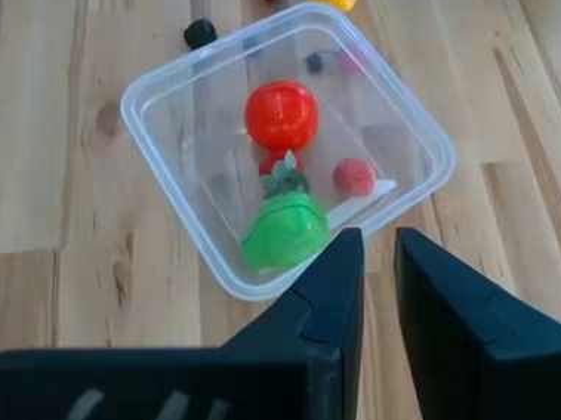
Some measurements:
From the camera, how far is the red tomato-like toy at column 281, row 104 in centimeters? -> approximately 34.0 centimetres
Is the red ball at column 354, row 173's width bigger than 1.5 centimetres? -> yes
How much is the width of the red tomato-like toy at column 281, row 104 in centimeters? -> approximately 5.2 centimetres
